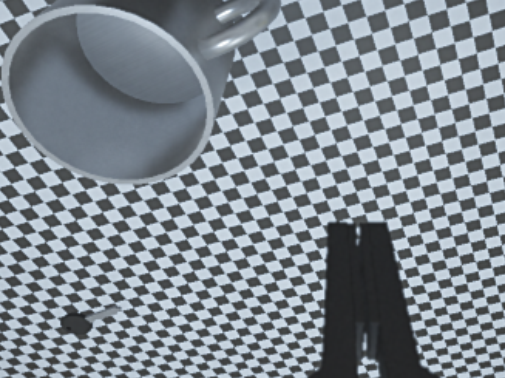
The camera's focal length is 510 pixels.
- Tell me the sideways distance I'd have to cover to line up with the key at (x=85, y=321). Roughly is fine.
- For the key at (x=85, y=321): 20 centimeters to the left.
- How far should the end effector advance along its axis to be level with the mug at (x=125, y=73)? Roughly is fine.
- 17 centimeters more.
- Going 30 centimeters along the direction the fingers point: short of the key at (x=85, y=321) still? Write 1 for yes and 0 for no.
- 0
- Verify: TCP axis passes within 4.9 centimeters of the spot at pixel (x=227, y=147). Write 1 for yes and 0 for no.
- 0
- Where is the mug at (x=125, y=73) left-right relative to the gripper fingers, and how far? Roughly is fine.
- Looks like 12 centimeters to the left.
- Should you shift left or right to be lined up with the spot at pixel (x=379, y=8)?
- The answer is right.
